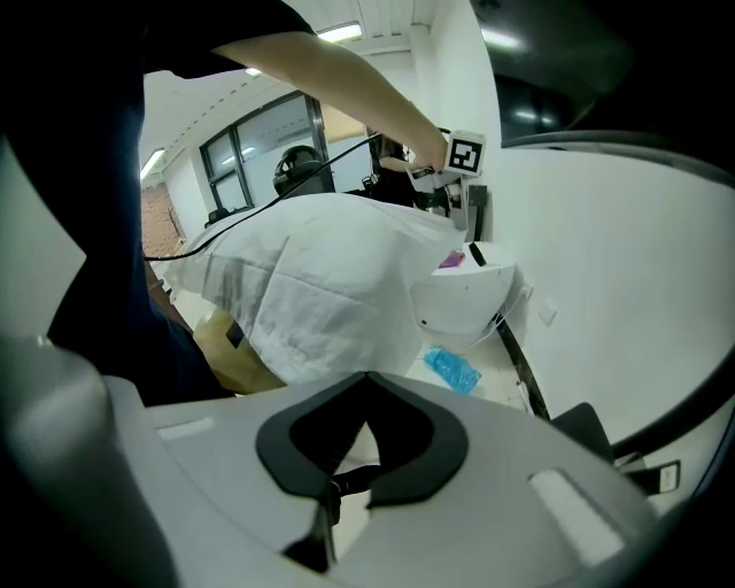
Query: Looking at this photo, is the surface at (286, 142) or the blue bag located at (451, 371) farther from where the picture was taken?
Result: The surface at (286, 142)
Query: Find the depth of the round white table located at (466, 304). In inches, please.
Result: Approx. 34.1 in
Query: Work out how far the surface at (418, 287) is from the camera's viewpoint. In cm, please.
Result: Approx. 96.0 cm
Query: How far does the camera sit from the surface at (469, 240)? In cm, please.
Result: Approx. 131.6 cm
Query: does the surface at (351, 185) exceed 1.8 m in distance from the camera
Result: Yep
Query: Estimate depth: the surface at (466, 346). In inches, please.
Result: Approx. 38.3 in
